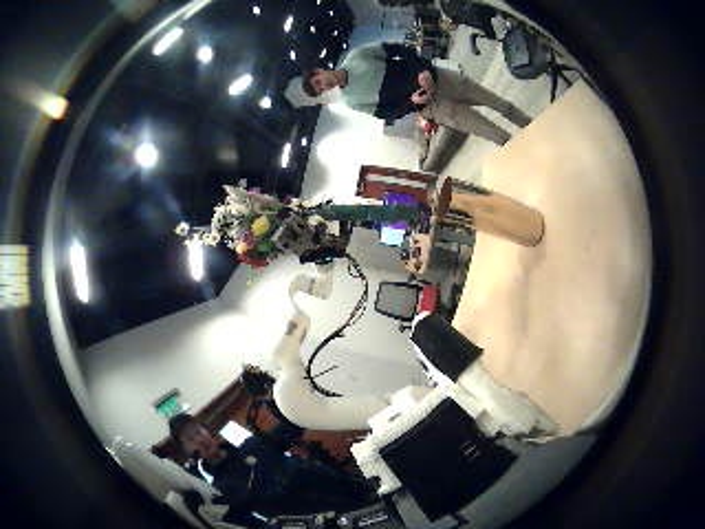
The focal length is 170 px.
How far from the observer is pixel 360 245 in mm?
2627

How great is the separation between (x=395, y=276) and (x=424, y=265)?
1.209 m

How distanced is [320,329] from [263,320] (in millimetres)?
852

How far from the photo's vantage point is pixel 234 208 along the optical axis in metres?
0.380

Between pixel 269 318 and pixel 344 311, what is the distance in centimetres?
108.0

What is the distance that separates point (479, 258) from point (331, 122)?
210.19 inches

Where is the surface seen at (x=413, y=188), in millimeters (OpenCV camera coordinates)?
(1565, -1708, 3604)

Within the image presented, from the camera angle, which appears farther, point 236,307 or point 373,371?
point 236,307

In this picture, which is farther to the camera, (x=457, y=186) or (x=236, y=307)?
(x=236, y=307)

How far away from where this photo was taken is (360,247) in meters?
2.627

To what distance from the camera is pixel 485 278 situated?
48.7cm

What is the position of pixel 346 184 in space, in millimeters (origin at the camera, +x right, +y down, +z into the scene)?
(-1, -1919, 3960)

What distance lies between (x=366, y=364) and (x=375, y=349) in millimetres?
250

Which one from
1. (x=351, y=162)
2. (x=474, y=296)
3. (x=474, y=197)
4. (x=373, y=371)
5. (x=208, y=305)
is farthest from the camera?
(x=351, y=162)

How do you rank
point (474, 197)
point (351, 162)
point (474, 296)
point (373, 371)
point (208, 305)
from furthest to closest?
point (351, 162) → point (208, 305) → point (373, 371) → point (474, 296) → point (474, 197)

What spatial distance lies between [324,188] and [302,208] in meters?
4.132

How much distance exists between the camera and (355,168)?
3864mm

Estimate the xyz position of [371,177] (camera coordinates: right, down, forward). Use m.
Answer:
(0.591, -2.031, 3.796)

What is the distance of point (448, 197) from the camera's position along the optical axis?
0.341 meters

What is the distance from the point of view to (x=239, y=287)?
8.246 ft

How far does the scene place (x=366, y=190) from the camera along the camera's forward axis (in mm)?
3874

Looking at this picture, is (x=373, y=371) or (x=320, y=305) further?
(x=320, y=305)

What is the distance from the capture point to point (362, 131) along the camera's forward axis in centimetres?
375.5
